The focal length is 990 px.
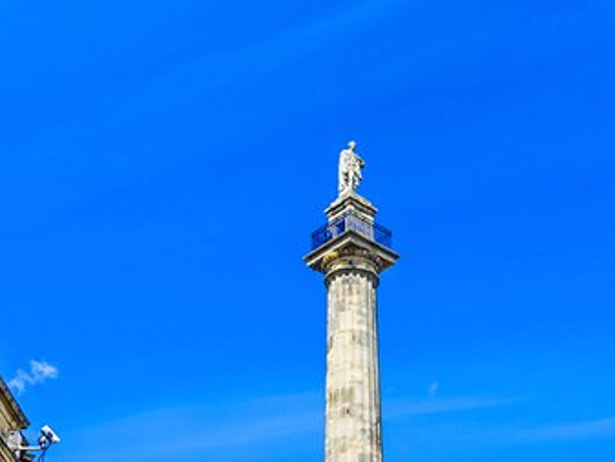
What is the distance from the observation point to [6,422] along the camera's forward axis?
2982cm

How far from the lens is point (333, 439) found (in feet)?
91.1

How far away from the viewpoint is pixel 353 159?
1374 inches

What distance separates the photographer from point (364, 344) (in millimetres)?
29299

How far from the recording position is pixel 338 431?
27.8 m

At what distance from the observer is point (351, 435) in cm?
2754

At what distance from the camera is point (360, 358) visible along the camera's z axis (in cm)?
2893

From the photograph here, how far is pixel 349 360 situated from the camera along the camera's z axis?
28868 mm
